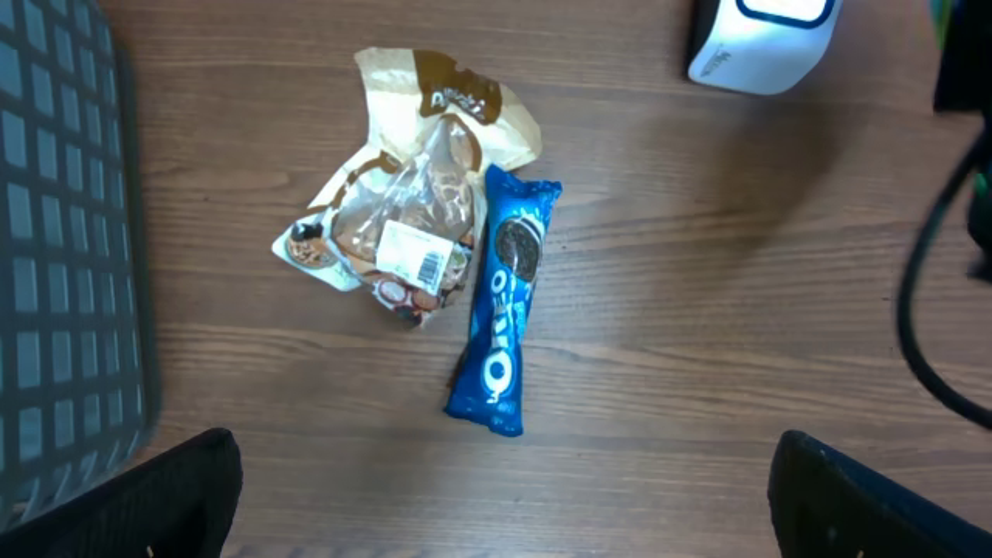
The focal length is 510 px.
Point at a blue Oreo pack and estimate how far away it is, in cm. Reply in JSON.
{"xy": [504, 303], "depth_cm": 36.0}
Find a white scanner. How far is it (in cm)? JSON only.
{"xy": [761, 37], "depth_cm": 36.9}
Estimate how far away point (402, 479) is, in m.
0.388
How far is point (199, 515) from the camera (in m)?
0.084
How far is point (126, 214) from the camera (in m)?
0.346
